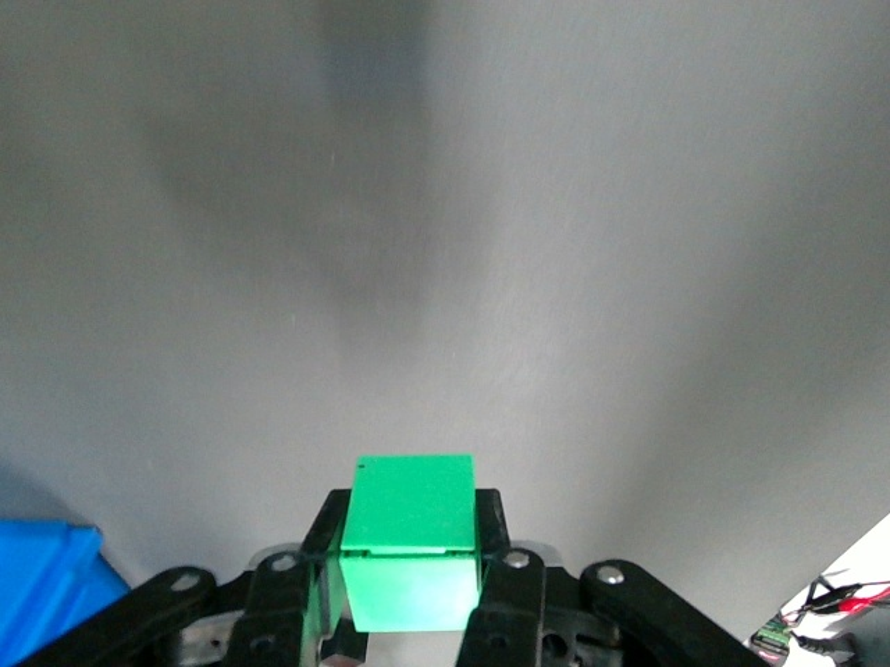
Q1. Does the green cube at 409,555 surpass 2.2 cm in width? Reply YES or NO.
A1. YES

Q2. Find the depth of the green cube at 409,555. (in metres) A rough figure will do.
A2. 0.13 m

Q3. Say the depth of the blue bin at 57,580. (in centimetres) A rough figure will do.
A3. 40 cm

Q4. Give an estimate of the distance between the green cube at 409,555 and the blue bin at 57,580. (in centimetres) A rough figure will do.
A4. 42 cm

